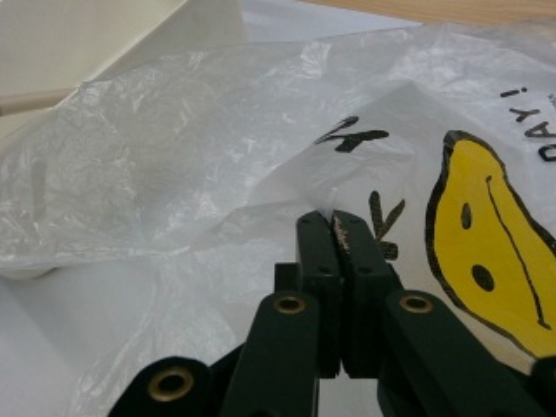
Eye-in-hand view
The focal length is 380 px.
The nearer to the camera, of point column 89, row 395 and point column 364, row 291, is point column 364, row 291.
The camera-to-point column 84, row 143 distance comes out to 0.207m.
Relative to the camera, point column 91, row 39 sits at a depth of 0.385m.
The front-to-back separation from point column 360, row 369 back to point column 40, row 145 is 0.122m.
